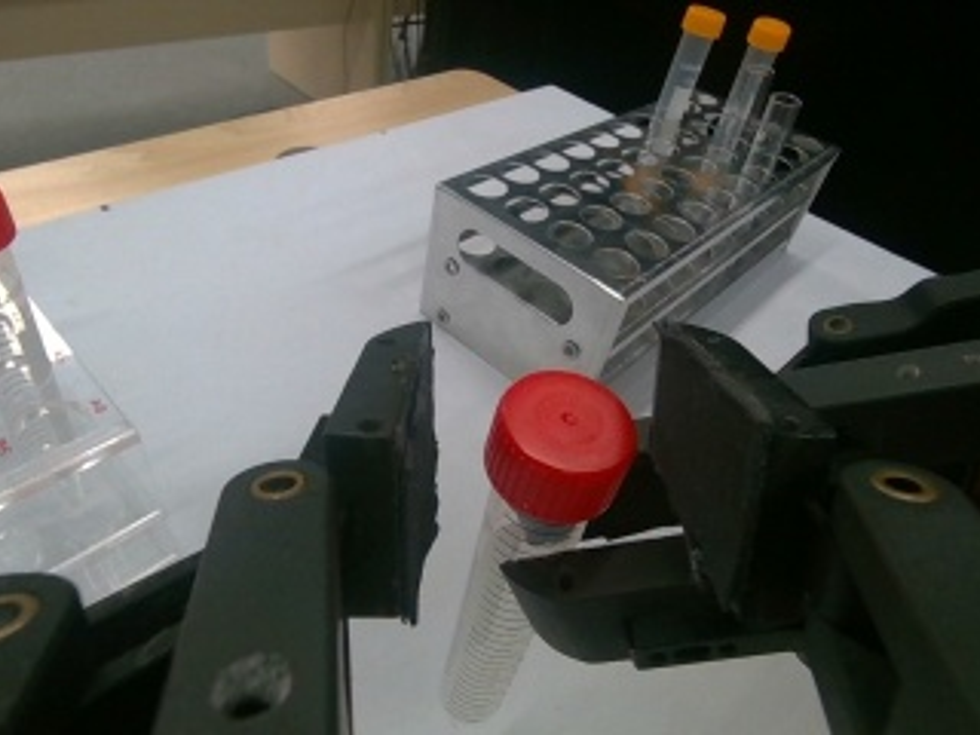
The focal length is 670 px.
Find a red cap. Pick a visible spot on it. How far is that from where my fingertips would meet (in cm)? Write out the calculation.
Where the fingertips would meet: pixel (537, 405), depth ≈ 11.2 cm
Red cap: pixel (561, 439), depth ≈ 9.2 cm
Forward = object depth − fingertip depth = 9.2 − 11.2 = -2.0 cm
Right of the fingertips ≈ 0.2 cm
Down from the fingertips ≈ 0.4 cm
Straight-line distance = √(forward² + right² + down²) = √((-2.0)² + 0.2² + 0.4²) = 2.0 cm
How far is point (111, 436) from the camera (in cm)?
17.5
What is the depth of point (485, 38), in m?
1.402
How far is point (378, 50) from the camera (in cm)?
174.7
